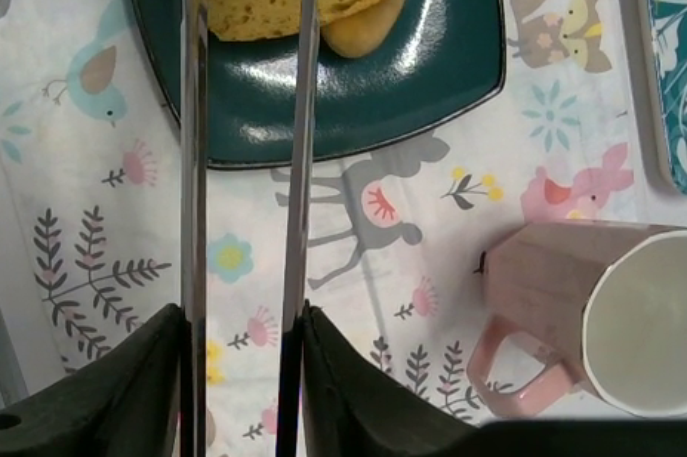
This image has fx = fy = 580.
- Is the left half of the image free of the pink mug at column 629, row 305?
- Yes.
- Where should a robot be, right or left of the pink mug at column 629, row 305, to pull it away from the side edge of the picture it's nearest?
- Left.
